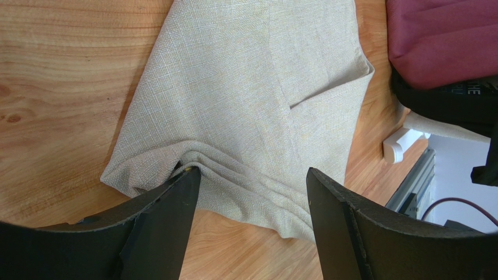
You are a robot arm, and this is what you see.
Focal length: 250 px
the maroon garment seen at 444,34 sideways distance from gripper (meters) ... right 0.262
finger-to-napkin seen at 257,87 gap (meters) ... 0.070
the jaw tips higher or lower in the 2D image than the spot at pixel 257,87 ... lower
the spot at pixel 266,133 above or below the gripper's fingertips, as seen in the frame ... above
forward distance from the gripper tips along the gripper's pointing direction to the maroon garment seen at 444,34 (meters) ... 0.255
